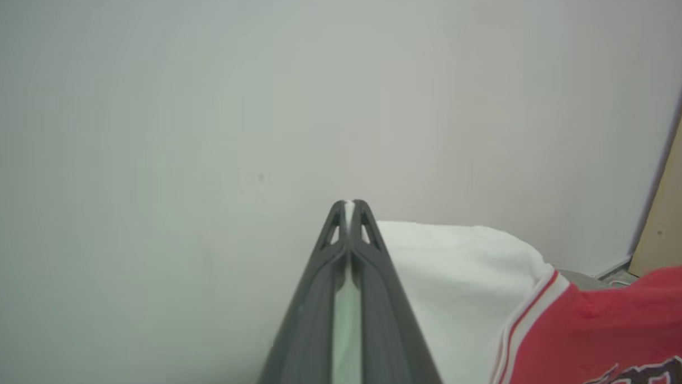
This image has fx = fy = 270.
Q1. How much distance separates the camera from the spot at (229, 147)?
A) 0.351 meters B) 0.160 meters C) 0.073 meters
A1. A

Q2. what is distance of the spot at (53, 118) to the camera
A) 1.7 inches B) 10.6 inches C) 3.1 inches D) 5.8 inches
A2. B

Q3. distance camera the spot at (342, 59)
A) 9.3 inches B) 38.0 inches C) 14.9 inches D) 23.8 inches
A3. C

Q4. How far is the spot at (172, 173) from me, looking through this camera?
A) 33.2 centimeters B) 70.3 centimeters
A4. A

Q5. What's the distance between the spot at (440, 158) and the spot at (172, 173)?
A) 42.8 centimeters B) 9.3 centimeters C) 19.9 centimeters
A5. A

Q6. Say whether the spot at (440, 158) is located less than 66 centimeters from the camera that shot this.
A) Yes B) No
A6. A

